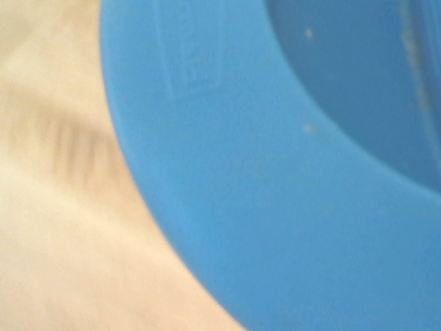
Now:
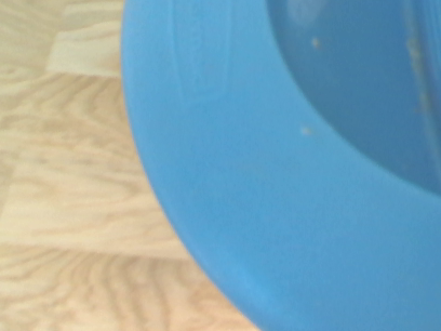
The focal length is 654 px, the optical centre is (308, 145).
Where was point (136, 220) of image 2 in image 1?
[93, 81]
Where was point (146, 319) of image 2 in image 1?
[66, 149]
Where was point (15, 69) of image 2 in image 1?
out of view
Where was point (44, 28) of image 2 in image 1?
out of view
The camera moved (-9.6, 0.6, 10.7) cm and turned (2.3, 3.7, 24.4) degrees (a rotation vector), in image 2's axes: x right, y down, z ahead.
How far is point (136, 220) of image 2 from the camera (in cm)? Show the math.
In image 1: (93, 81)
Lens distortion: small
Without the rotation = (93, 81) rotated by (-2.3, -3.7, -24.4) degrees = (44, 211)
Parallax in x = 44 − 136 = -92 px
Pixels from centre = 44 − 308 = -264 px
Depth = (focal length × move right − pixels from centre × move ahead) ÷ parallax = (654 × (-9.6) − (-264) × 10.7) ÷ (-92) = (-6278.4 − (-2824.8)) ÷ (-92) = -3453.6 ÷ (-92) = 37.5 cm
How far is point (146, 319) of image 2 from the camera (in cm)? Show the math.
In image 1: (66, 149)
Lens distortion: small
Without the rotation = (66, 149) rotated by (-2.3, -3.7, -24.4) degrees = (47, 287)
Parallax in x = 47 − 146 = -99 px
Pixels from centre = 47 − 308 = -261 px
Depth = (focal length × move right − pixels from centre × move ahead) ÷ parallax = (654 × (-9.6) − (-261) × 10.7) ÷ (-99) = (-6278.4 − (-2792.7)) ÷ (-99) = -3485.7 ÷ (-99) = 35.2 cm
